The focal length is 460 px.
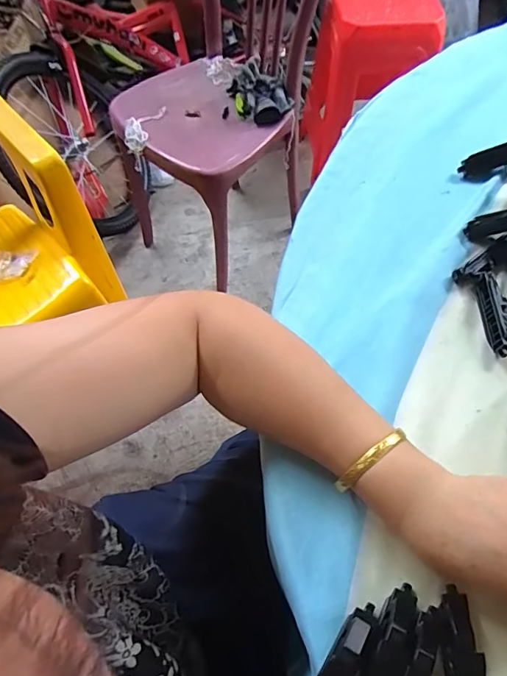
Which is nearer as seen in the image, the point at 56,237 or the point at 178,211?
the point at 56,237

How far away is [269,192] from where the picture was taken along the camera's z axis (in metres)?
1.776

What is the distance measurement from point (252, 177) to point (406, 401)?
1.612m

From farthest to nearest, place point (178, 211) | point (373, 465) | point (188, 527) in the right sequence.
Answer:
point (178, 211), point (188, 527), point (373, 465)

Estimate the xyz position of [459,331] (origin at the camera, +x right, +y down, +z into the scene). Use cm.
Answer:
(17.4, -0.5, 37.4)

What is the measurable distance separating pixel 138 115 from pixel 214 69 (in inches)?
10.54

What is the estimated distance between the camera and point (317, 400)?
0.293 meters

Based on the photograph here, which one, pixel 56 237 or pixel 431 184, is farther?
pixel 56 237

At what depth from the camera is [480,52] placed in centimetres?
58.2

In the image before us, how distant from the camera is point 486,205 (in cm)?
44.7

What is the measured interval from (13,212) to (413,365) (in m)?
1.104

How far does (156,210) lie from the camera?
1765 millimetres

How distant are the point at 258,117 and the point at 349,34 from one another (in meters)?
0.405

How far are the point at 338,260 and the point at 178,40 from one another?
1732 millimetres

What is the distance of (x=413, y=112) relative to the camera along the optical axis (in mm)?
534

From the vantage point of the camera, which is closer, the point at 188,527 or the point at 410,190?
the point at 188,527

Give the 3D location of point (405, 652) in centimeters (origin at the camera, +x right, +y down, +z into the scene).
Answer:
(8.9, 18.5, 23.9)

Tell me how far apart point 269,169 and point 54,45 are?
0.742m

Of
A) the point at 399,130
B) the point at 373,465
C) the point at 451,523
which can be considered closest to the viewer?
the point at 451,523

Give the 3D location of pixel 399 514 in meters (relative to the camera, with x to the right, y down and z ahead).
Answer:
(0.088, 0.106, 0.255)

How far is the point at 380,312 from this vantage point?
0.389 meters

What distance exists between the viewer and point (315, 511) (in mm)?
303

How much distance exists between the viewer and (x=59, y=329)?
0.302 meters
